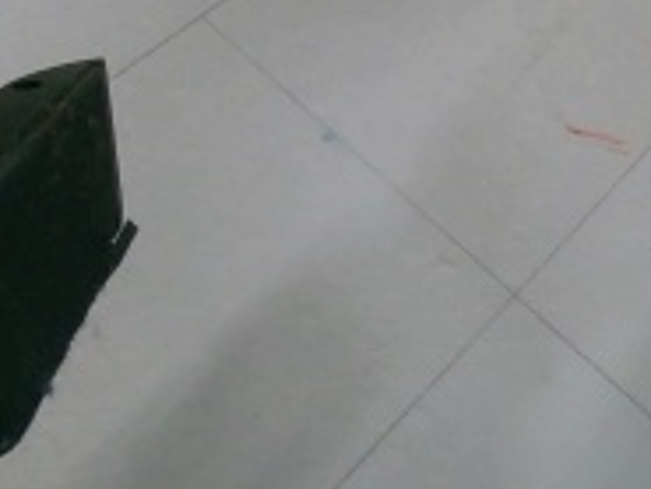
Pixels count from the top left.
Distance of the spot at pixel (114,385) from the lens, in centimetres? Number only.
13.8
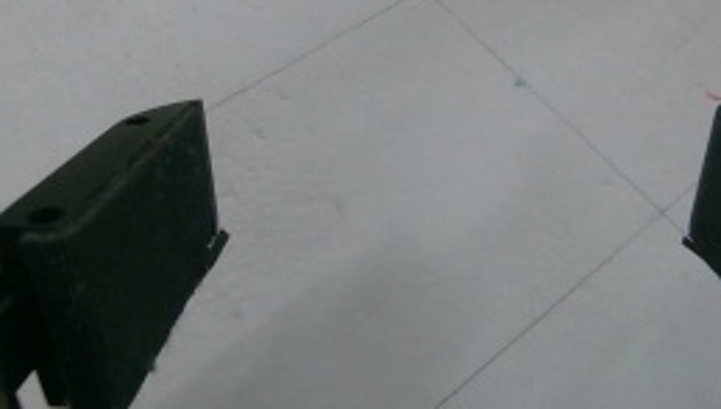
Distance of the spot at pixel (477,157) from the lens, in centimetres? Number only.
15.0
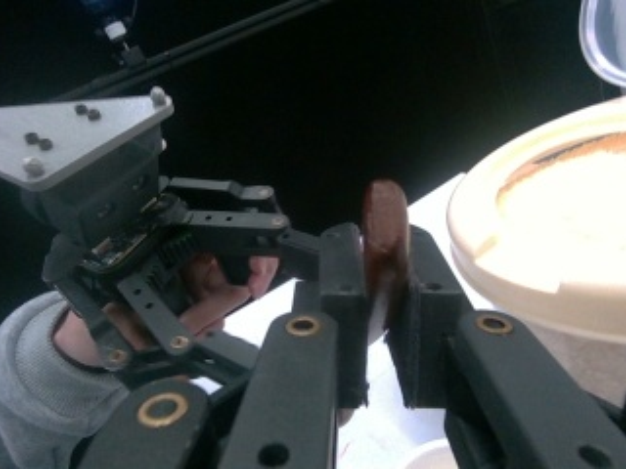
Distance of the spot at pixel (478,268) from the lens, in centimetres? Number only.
18.2
